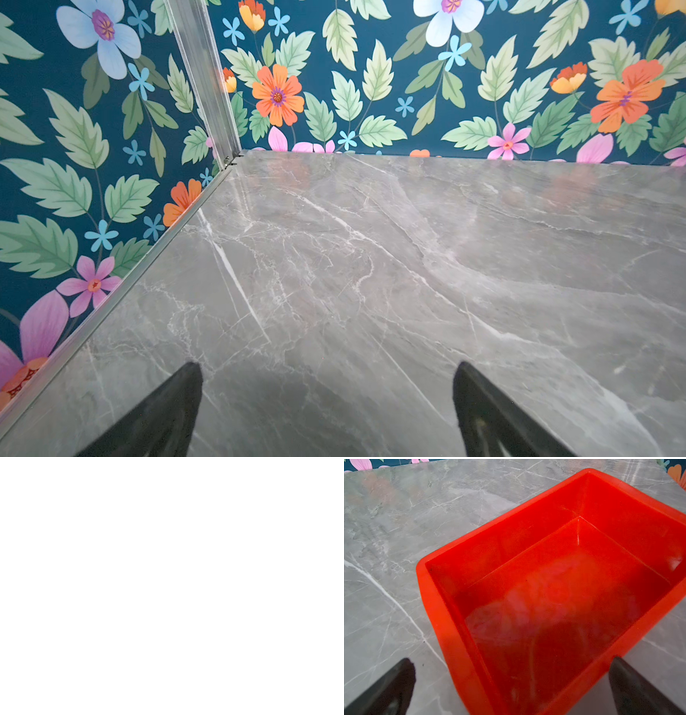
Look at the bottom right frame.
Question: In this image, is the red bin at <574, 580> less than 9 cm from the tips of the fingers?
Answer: no

